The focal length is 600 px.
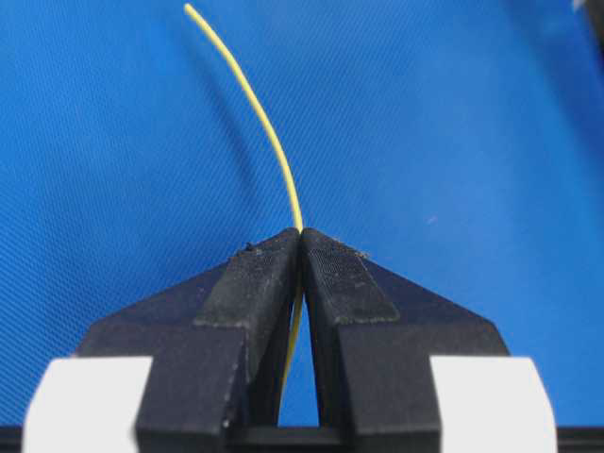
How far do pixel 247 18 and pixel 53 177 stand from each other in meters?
0.066

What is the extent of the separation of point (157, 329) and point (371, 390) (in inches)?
1.10

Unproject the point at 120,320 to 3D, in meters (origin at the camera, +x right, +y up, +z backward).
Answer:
(-0.022, -0.013, -0.079)

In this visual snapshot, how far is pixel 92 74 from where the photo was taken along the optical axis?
15.2cm

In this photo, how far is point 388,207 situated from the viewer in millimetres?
163

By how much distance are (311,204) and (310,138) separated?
0.71 inches

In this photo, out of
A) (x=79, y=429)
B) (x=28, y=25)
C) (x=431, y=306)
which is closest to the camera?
(x=79, y=429)

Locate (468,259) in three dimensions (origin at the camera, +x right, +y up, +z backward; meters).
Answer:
(0.049, -0.010, -0.166)

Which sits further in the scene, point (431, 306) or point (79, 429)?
point (431, 306)

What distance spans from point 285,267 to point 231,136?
0.154 ft

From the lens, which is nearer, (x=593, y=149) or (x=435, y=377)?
(x=435, y=377)

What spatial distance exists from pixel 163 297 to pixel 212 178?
68 millimetres

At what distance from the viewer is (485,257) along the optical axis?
0.166 metres

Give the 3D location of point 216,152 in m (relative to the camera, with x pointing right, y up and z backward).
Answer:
(-0.019, 0.018, -0.156)

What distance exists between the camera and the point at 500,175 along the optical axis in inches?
6.68

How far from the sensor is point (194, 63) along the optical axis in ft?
0.516

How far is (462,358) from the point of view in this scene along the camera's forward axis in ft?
0.232

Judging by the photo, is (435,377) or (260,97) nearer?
(435,377)

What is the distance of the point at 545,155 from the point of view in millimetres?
173

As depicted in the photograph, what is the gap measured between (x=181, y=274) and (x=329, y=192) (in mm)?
44

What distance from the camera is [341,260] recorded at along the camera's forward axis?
0.394 ft

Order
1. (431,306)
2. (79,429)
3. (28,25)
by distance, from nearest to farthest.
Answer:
(79,429)
(431,306)
(28,25)

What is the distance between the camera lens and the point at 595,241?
0.560 ft
